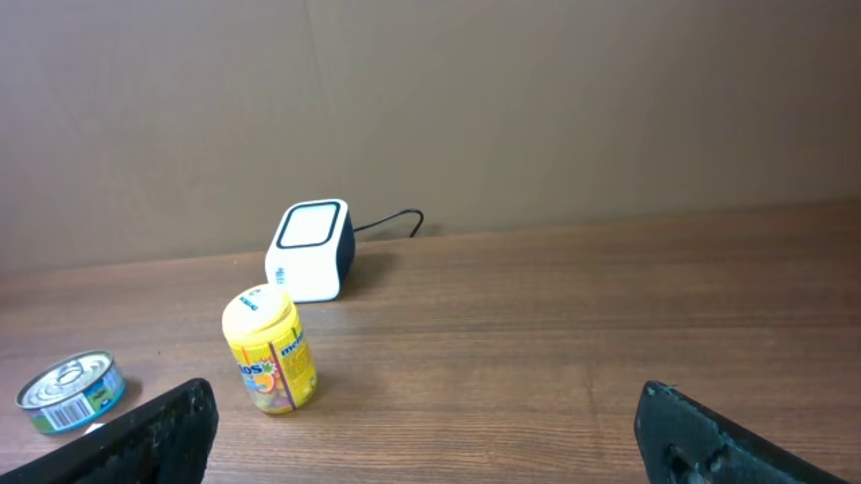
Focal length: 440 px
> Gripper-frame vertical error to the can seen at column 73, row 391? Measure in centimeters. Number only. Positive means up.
-20.5
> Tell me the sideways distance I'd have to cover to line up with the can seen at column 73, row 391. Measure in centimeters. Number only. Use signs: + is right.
-30.9
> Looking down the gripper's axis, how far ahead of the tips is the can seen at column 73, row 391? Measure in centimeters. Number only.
21.4
